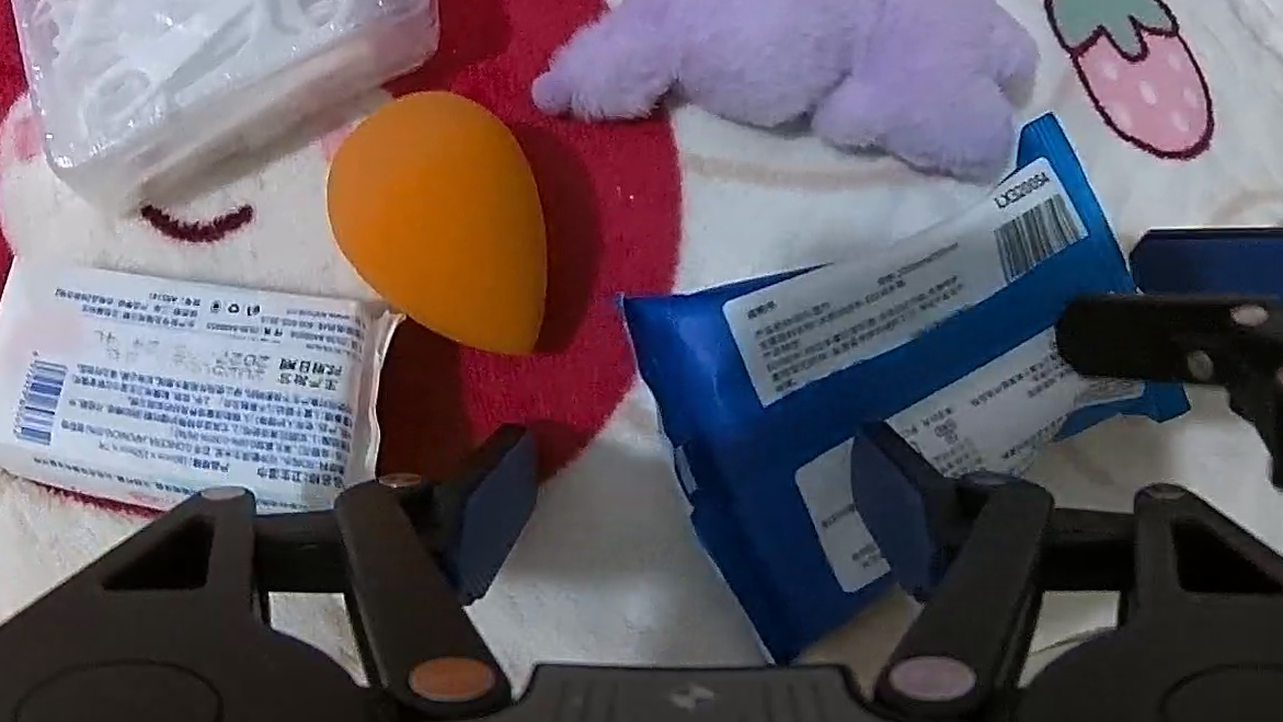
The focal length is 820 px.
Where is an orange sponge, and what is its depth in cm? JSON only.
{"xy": [431, 195], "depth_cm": 13.4}
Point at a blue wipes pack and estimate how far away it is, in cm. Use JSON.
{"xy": [929, 333], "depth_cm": 16.1}
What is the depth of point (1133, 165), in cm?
21.8
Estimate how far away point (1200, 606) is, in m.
0.06
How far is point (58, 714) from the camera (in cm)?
4.5
